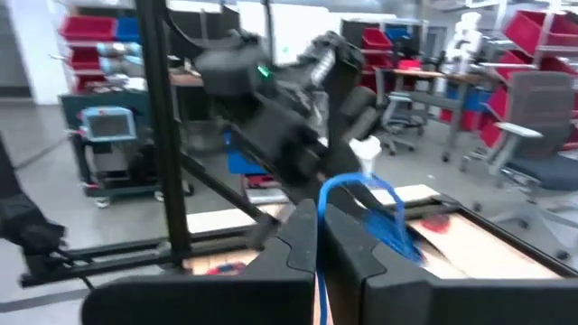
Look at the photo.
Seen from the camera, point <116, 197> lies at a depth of two hundred thirty-eight centimetres.
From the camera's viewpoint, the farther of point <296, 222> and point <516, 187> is point <516, 187>.
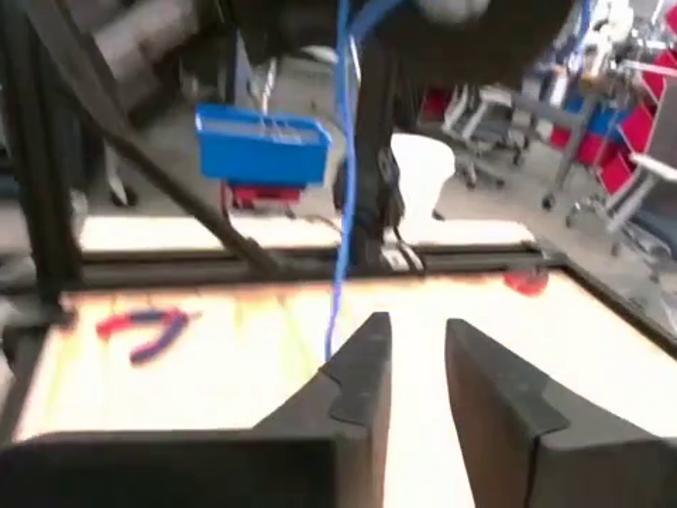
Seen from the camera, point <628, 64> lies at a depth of two hundred eighty-one centimetres.
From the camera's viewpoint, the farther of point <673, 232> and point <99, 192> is point <99, 192>.
